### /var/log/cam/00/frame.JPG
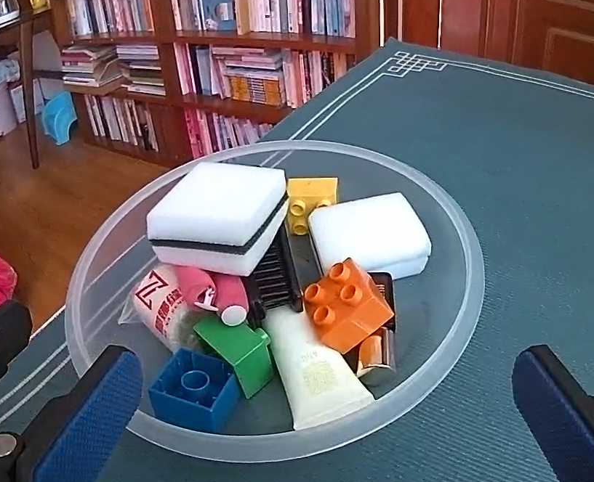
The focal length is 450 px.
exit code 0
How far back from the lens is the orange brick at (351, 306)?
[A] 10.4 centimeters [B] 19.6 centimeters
B
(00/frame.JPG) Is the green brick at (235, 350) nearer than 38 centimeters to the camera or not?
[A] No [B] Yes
B
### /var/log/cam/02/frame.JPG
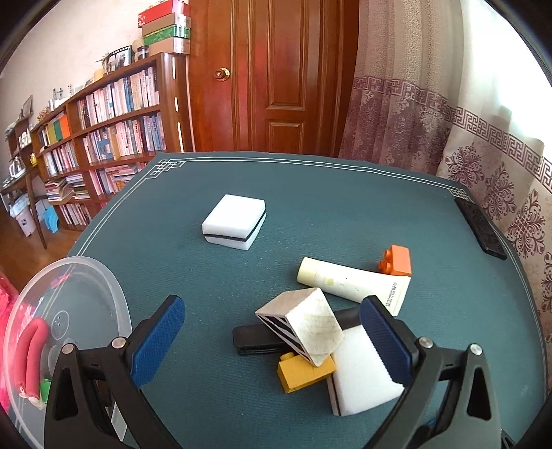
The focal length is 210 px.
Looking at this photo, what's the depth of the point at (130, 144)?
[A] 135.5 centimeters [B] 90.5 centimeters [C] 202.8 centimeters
B
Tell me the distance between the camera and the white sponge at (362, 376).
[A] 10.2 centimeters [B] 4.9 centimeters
A
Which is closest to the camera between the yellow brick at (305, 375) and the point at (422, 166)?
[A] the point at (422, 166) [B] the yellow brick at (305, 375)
B
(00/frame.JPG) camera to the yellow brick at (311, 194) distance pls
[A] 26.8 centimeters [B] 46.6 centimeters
A
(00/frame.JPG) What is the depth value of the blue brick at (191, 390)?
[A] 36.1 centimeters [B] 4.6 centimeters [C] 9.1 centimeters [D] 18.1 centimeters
D
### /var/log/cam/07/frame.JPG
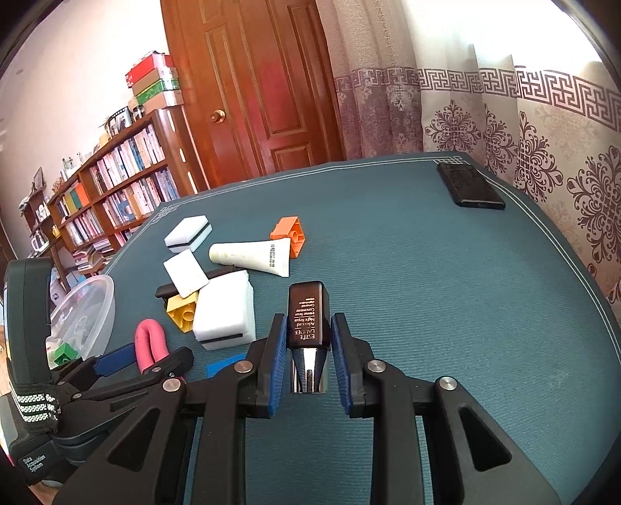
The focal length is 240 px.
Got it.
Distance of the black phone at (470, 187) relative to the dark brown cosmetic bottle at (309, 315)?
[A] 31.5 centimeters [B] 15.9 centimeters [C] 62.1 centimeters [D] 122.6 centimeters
A
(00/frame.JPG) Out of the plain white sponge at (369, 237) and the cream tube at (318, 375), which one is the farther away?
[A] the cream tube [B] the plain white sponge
B
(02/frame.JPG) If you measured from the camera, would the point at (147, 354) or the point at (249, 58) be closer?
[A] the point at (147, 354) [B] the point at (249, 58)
A
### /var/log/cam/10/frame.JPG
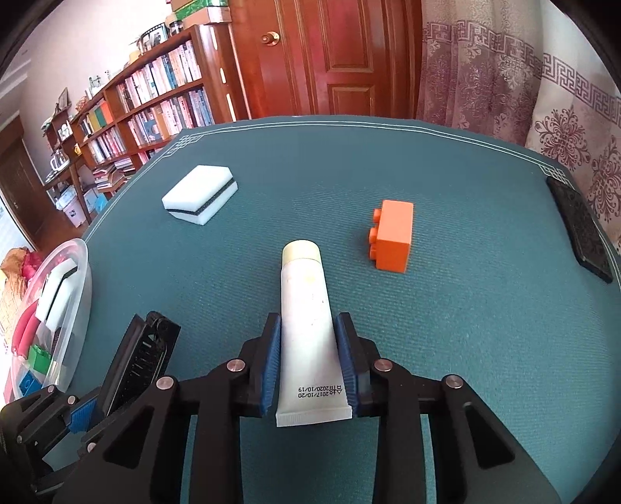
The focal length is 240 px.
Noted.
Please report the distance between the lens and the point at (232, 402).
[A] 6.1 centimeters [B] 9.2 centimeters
A
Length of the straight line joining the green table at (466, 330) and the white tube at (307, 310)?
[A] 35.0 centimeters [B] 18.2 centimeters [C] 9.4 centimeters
C
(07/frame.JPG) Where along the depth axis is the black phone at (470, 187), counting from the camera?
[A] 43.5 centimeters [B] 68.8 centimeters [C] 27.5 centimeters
C
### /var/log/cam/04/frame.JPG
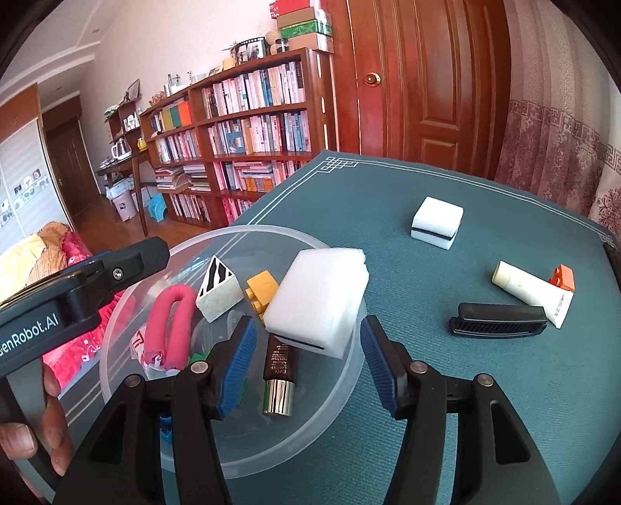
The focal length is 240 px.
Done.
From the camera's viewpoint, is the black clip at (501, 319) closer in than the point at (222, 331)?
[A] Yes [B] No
A
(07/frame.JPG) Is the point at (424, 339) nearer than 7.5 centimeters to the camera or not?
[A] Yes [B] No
B
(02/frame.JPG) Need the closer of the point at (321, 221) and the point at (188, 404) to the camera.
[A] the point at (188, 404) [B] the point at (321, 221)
A
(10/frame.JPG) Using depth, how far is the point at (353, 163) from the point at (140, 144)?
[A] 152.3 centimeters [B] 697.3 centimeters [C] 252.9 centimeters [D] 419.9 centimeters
A
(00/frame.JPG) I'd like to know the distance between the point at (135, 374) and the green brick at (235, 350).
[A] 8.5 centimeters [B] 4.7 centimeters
A
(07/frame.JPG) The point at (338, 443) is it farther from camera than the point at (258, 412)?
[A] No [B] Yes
B
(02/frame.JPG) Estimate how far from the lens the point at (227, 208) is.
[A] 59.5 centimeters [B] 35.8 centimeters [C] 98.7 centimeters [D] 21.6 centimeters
D
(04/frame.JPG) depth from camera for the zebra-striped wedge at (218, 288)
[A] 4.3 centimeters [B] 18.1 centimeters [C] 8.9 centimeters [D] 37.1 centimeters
B
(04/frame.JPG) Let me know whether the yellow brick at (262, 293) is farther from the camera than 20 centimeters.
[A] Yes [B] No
B
